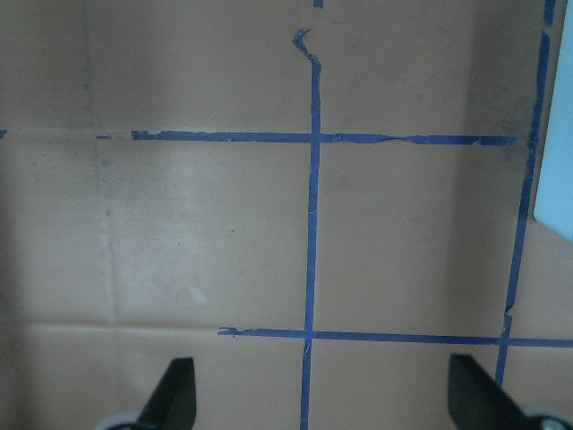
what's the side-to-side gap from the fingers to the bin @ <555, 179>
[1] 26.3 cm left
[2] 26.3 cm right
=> [2] 26.3 cm right
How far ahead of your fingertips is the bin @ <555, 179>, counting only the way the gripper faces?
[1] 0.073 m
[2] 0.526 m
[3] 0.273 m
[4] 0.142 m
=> [3] 0.273 m
